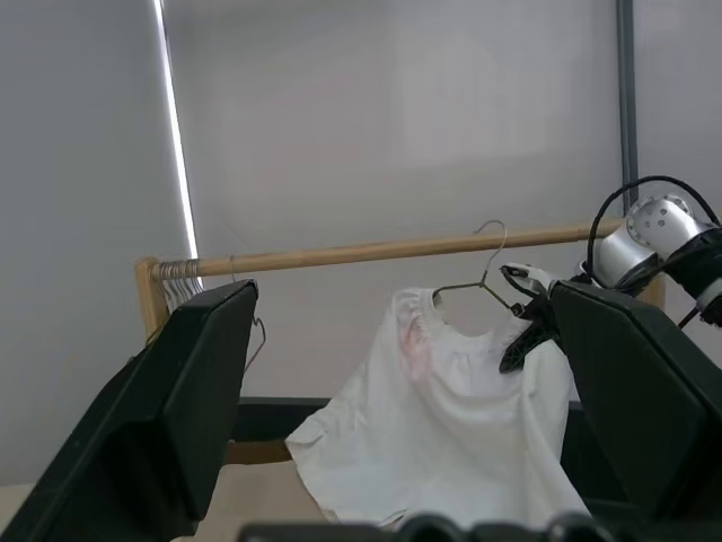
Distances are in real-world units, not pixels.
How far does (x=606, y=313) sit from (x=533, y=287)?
0.455m

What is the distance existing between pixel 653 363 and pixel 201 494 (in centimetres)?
7.7

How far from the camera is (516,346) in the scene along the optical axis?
0.514 metres

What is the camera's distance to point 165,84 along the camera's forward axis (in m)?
1.339

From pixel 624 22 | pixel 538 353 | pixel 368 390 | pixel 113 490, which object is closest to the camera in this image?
pixel 113 490

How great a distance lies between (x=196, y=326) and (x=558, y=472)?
47.9cm

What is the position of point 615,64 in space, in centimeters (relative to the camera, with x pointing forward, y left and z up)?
(103.8, -60.6, 48.8)

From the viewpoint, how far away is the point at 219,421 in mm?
80

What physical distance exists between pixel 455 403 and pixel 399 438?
103mm

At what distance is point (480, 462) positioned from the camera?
535 mm

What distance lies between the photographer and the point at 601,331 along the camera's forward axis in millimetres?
85

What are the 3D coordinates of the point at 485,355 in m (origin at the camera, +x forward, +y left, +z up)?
(0.555, -0.158, -0.105)

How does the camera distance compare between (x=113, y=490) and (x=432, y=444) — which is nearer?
(x=113, y=490)

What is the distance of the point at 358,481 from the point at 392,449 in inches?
2.48

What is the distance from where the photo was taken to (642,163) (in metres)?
1.041

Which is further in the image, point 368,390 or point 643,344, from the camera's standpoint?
point 368,390

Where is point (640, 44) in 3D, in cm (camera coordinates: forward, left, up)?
(99.4, -63.7, 51.4)

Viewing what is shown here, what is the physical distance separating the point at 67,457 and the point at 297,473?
0.686 meters

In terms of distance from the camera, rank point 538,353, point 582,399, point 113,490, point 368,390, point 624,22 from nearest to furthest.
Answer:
point 113,490 < point 582,399 < point 538,353 < point 368,390 < point 624,22

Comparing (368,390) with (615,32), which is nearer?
(368,390)

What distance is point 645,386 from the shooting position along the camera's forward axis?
72mm

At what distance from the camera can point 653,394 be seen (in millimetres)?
70

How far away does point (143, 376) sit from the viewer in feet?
0.217
